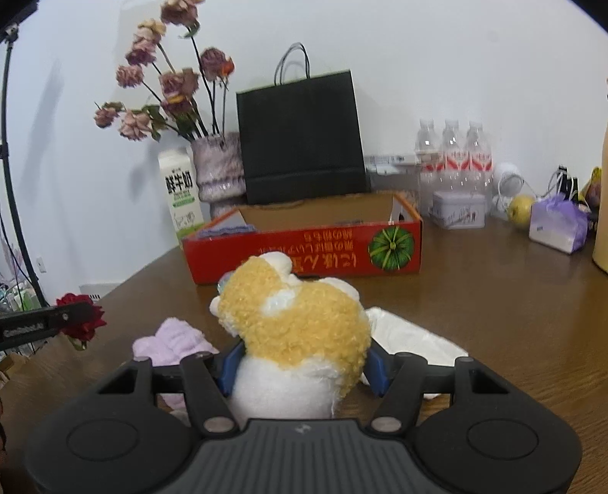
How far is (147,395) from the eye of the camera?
6.0 centimetres

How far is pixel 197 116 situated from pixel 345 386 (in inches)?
23.83

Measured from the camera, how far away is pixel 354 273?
364mm

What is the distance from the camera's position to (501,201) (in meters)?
0.550

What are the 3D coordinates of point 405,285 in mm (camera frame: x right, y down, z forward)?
(123, 45, 329)

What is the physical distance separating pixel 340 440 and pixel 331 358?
5.6 centimetres

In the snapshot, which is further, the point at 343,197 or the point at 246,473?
the point at 343,197

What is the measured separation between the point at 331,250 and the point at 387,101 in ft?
1.474

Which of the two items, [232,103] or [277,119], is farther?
[232,103]

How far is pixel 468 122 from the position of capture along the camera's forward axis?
0.556 meters

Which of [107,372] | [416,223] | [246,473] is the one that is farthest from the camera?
[416,223]

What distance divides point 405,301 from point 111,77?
106.5cm

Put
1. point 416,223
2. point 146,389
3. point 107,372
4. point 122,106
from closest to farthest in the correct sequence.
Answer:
point 146,389 < point 107,372 < point 416,223 < point 122,106

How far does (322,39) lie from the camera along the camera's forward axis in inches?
22.01

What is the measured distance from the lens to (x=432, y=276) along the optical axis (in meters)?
0.338

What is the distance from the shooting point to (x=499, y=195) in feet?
1.652

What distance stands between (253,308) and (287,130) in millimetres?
500

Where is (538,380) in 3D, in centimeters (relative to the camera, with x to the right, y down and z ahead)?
(18.4, 9.8, 14.7)

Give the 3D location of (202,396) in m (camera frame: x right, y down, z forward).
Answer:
(-0.027, 0.039, 0.064)

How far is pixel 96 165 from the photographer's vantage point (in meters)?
0.787

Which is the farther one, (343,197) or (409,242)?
(343,197)

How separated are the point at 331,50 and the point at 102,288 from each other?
3.867 ft

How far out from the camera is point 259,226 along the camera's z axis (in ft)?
1.987
